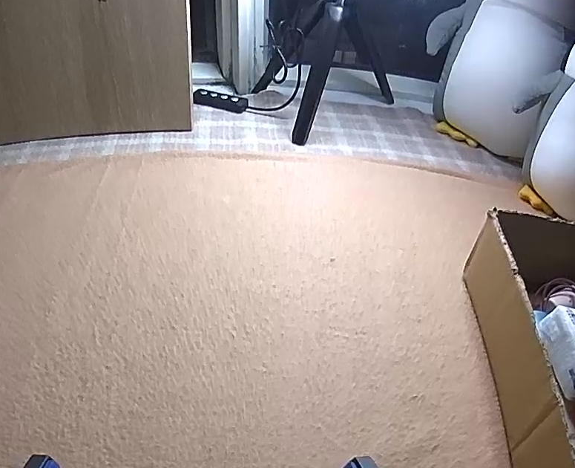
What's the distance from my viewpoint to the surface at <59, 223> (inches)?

The distance between the lens and the surface at <59, 223> is 13.9 in.

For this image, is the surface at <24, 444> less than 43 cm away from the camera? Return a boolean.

True

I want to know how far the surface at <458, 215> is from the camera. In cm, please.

The z-distance from the camera to the surface at <458, 215> is 41.3 cm.

